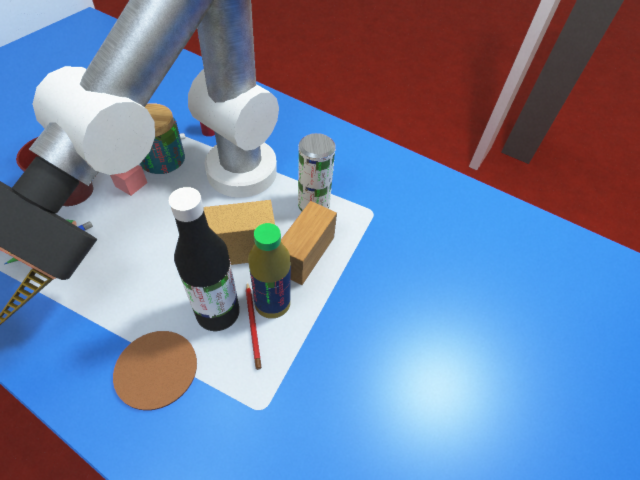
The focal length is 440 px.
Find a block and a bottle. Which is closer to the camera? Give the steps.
Block: at (130, 180), depth: about 70.7 cm
Bottle: at (203, 263), depth: about 47.0 cm
Depths: 47.0 < 70.7
Closer: bottle
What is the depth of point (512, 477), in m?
0.499
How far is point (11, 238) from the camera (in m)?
0.477
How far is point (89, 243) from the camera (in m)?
0.506
